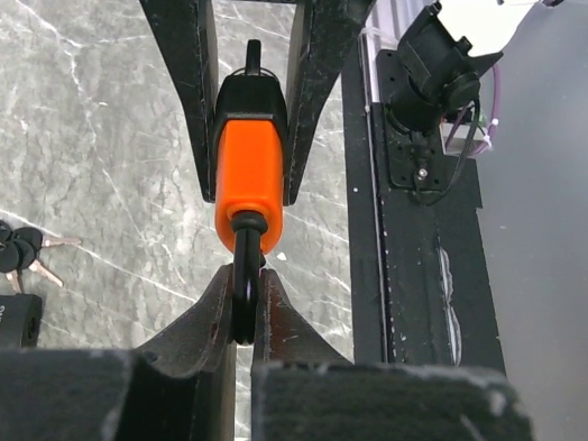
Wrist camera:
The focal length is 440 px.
[request] Depth-wise, point (349, 167) or point (250, 128): which comes first?
[reply] point (250, 128)
[request] Which one's nearer, point (523, 76) or point (159, 279)?
[reply] point (159, 279)
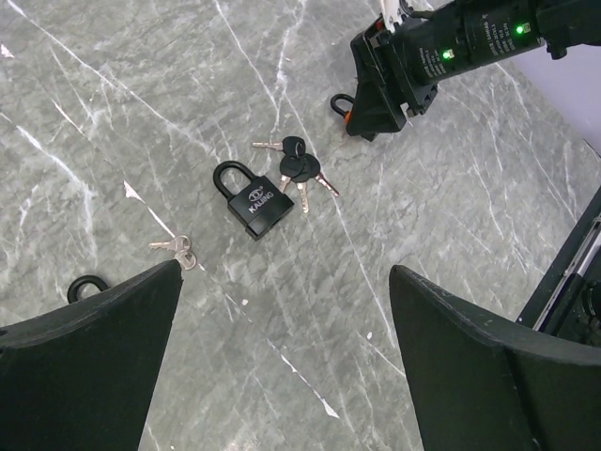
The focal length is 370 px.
[request] Depth-wise, point (313, 214) or point (600, 168): which comes first?
[reply] point (313, 214)
[request] Which one's nearer, point (133, 432) or point (137, 91)?
[reply] point (133, 432)
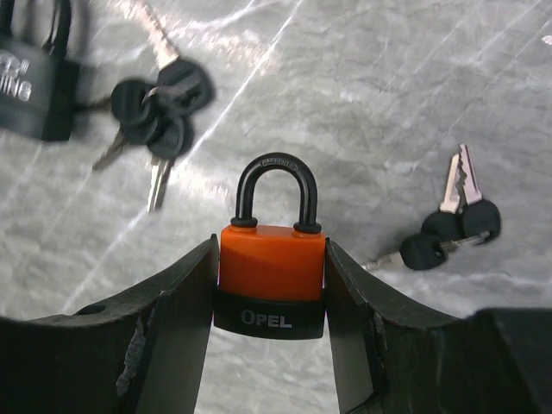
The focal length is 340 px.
[request] Depth-wise, point (38, 306) or point (287, 207): which comes first?
[reply] point (287, 207)
[request] Which one's nearer, point (372, 55) or point (175, 157)?
[reply] point (372, 55)
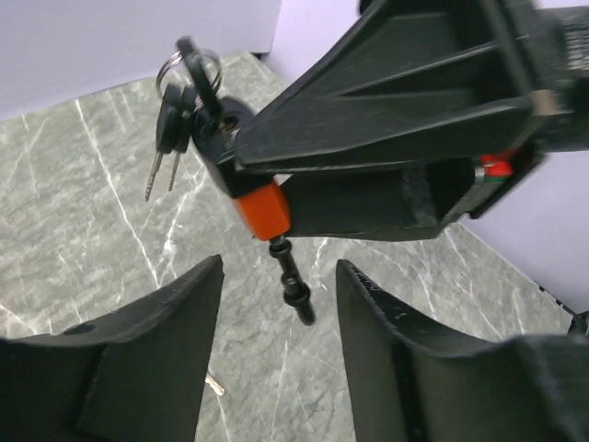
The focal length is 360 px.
[request] Depth-wise, point (349, 354) or point (443, 218): which comes first?
[reply] point (349, 354)
[request] Which one's nearer, point (80, 268) or point (416, 399)?
[reply] point (416, 399)
